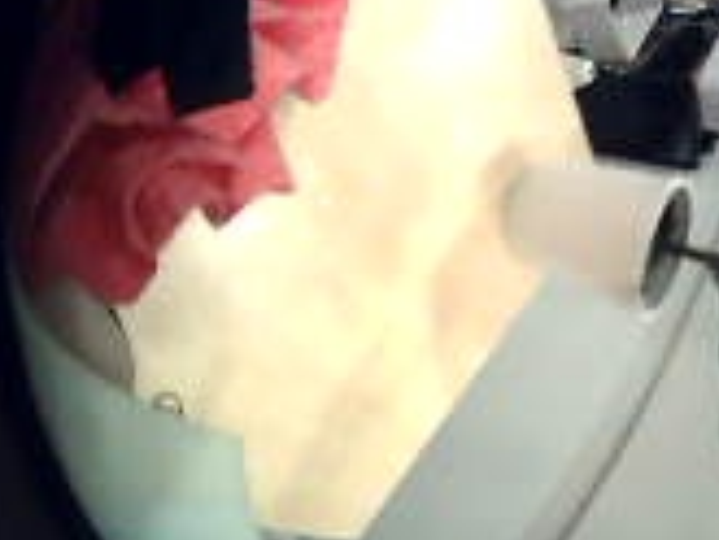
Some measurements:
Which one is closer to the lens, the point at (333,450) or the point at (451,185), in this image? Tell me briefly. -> The point at (451,185) is closer.
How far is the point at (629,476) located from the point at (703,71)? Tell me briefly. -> Around 1210 millimetres.
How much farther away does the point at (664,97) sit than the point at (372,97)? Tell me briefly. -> Close to 375 millimetres.
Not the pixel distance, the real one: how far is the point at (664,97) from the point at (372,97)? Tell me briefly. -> That's roughly 1141 millimetres.
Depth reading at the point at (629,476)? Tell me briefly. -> Approximately 533 millimetres.
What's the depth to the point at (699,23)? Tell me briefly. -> About 561 millimetres.
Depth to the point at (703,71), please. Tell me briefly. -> Somewhere near 465 millimetres.
